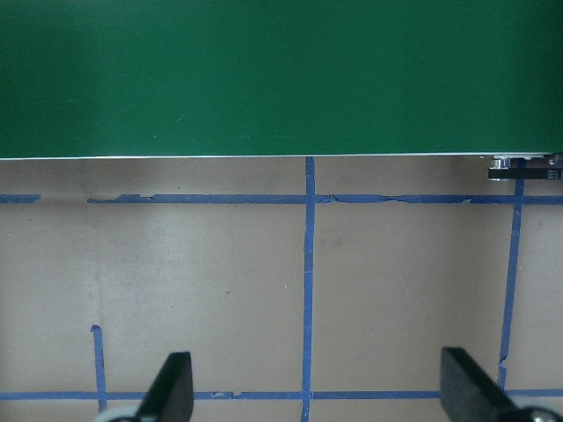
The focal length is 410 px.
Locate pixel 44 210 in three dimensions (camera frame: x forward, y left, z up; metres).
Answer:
(0.459, 0.269, 0.001)

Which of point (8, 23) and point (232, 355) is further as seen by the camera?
point (232, 355)

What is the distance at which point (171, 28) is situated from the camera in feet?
1.207

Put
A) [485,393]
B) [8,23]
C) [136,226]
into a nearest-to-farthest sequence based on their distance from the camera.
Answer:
1. [485,393]
2. [8,23]
3. [136,226]

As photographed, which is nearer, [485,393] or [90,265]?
[485,393]

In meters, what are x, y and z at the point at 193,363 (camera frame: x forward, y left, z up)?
(0.486, 0.107, -0.181)

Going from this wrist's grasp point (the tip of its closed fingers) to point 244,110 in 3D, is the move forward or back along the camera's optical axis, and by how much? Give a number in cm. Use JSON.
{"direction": "forward", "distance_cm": 21.5}

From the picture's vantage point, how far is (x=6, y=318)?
47.5 centimetres

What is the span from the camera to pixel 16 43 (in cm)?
36.7

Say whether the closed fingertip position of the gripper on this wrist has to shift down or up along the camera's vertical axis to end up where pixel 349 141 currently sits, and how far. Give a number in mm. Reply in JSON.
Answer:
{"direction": "up", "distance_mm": 122}

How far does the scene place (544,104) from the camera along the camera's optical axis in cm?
38.0

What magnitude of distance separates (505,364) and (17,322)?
1.909ft

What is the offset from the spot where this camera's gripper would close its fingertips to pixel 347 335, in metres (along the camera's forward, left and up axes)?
(0.323, -0.063, -0.089)

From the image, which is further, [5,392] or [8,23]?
[5,392]

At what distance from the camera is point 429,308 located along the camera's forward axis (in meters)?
0.480

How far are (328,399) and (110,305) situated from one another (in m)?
0.282

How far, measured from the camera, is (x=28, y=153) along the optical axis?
1.241ft

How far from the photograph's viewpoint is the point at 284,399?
1.618 feet

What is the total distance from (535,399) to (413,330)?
0.181 meters

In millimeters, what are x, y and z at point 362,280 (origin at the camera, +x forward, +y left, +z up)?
(475, -92, -81)

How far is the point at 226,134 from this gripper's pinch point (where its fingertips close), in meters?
0.260

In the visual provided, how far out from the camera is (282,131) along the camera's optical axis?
14.84 inches

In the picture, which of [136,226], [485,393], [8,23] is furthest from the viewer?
[136,226]

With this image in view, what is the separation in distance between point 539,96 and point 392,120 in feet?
0.458

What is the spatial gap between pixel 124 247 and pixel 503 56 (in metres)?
0.435

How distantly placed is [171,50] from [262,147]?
0.119m

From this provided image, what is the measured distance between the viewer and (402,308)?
48.0 centimetres
